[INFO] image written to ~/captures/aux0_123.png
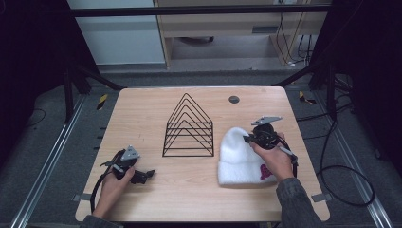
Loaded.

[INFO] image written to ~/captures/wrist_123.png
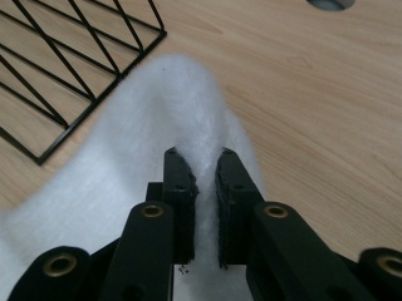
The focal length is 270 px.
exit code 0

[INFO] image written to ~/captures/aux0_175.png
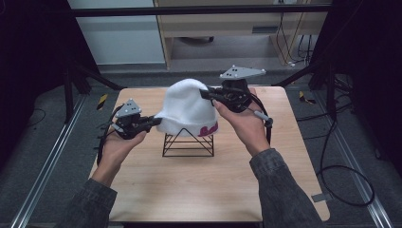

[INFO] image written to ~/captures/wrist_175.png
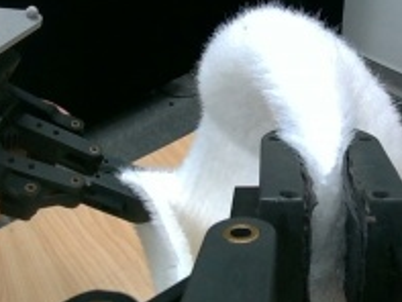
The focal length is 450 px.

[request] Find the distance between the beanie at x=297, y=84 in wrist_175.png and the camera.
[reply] Roughly 111 mm.
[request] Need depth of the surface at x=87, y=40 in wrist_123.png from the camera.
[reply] Roughly 246 mm.
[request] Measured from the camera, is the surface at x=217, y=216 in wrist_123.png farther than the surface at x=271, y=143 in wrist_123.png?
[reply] no
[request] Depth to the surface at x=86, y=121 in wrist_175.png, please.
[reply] Depth: 1642 mm.
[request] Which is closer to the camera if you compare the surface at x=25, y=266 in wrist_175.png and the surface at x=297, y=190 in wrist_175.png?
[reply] The surface at x=297, y=190 in wrist_175.png is closest.
